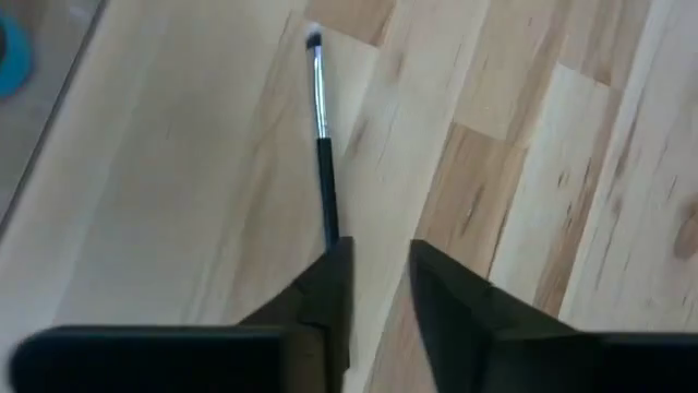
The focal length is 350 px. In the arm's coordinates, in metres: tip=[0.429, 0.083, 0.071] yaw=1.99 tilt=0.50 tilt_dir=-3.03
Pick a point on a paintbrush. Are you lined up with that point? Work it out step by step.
Paintbrush: pixel (319, 143)
Going straight down, the gripper lands at: (354, 256)
Gap right in the picture: about -0.018 m
Gap up in the picture: about 0.051 m
Picture right, in the arm's axes = (cos(yaw), sin(yaw)) = (cos(1.99), sin(1.99)) = (-0.407, 0.913)
Picture up, in the arm's axes = (-sin(yaw), cos(yaw)) = (-0.913, -0.407)
Move = gap right * picture right + gap up * picture up = -0.018 * (-0.407, 0.913) + 0.051 * (-0.913, -0.407) = (-0.039, -0.037) m
Goal = tip + move = (0.429, 0.083) + (-0.039, -0.037) = (0.390, 0.046) m
Distance to move = sqrt((-0.039)^2 + (-0.037)^2) = 0.054 m
Lined up (within 0.02 m)? 0.054 >= 0.02, so no
